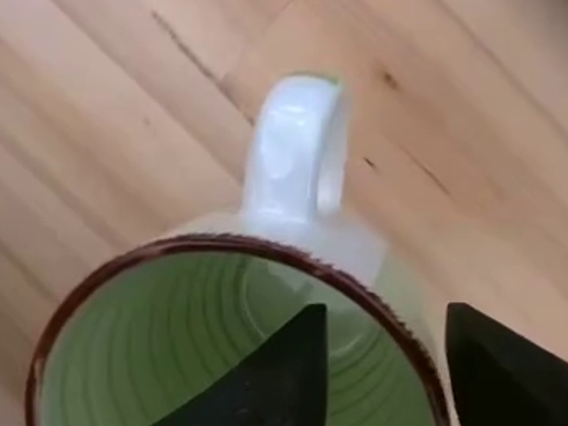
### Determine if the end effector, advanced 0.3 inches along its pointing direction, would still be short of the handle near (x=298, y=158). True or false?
True.

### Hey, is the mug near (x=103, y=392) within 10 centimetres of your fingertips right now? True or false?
True.

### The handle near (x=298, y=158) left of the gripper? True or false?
True.

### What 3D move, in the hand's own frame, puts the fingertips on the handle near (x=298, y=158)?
Left by 0.8 inches, up by 1.2 inches, forward by 0.8 inches.

